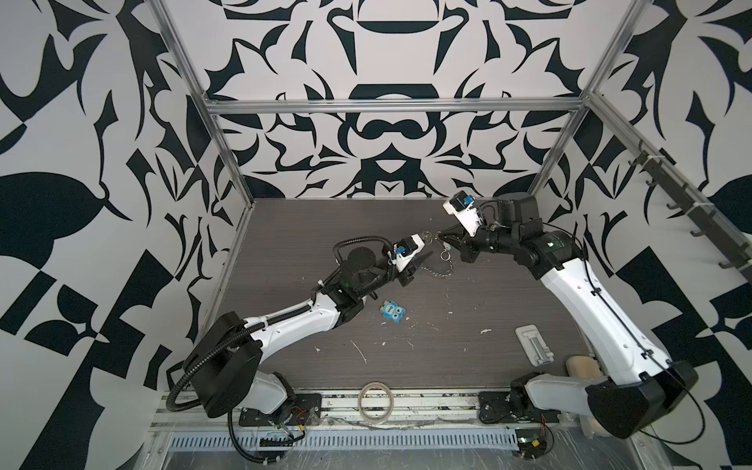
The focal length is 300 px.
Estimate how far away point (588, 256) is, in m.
0.943
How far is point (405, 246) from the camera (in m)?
0.592
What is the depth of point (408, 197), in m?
1.266
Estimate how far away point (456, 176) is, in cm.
118.9
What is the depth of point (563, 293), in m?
0.478
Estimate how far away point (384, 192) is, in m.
1.245
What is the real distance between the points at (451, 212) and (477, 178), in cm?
66.0
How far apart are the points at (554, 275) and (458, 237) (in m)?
0.208
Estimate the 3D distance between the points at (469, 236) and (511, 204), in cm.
10.9
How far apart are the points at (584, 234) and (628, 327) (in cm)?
63.2
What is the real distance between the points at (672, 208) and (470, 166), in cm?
61.8
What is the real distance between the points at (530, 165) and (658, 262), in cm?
55.3
